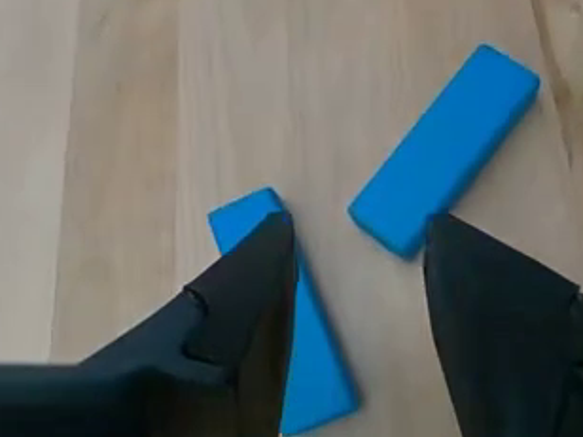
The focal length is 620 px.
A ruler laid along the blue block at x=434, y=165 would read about 7.6 centimeters.
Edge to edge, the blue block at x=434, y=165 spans 2.5 centimeters.
